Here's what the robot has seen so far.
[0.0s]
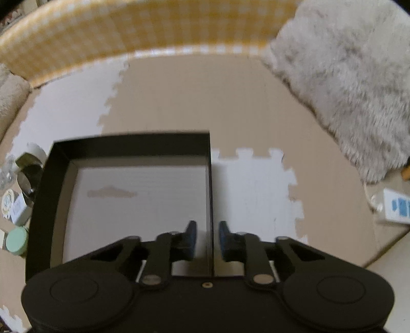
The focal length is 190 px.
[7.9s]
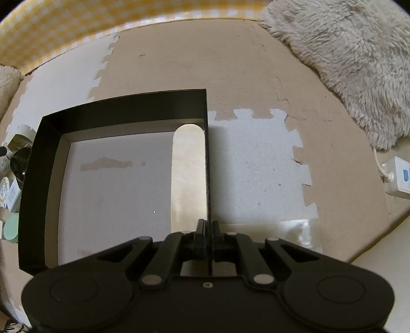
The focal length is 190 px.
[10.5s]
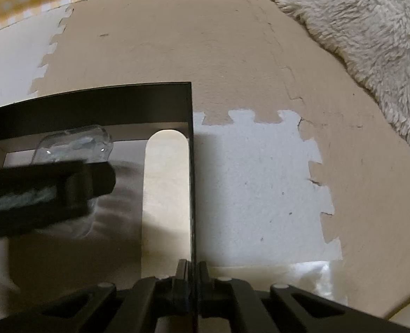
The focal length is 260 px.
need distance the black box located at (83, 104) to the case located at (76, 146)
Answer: Around 4.9 cm.
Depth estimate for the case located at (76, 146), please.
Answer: Around 20.6 cm.
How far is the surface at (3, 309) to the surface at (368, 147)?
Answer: Around 38.0 cm.
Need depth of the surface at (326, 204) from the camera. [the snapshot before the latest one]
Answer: Around 19.1 cm.
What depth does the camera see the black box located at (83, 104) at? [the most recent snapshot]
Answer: Around 17.1 cm.
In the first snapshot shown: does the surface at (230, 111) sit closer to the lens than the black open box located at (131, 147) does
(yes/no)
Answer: No.
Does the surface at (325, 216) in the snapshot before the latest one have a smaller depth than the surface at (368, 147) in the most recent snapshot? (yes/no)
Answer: Yes.
